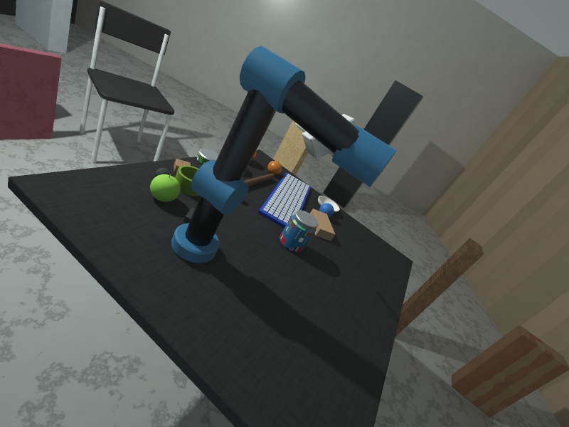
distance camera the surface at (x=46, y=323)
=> approx. 107.8 cm
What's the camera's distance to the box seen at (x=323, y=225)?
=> approx. 107.1 cm
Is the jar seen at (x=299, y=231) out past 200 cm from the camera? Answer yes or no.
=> no
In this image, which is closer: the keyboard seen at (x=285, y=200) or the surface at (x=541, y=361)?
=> the keyboard seen at (x=285, y=200)
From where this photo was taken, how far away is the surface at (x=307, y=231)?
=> approx. 86.5 cm
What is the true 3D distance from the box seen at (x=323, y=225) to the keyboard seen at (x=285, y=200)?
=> approx. 17.5 cm
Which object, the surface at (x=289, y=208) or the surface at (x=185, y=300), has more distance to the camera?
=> the surface at (x=289, y=208)
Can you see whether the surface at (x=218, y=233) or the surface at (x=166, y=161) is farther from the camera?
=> the surface at (x=166, y=161)
